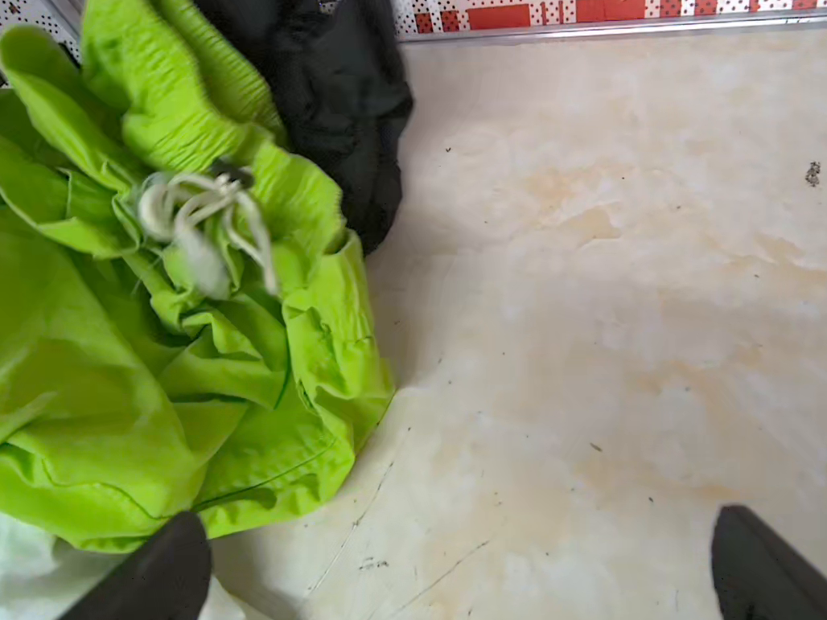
If the image were cropped to keep only x >= width / 2, would the white drawstring near (212, 196) be cut out?
Yes
If the image were rotated 180 degrees, which side would the white drawstring near (212, 196) be on, right or left?
Right
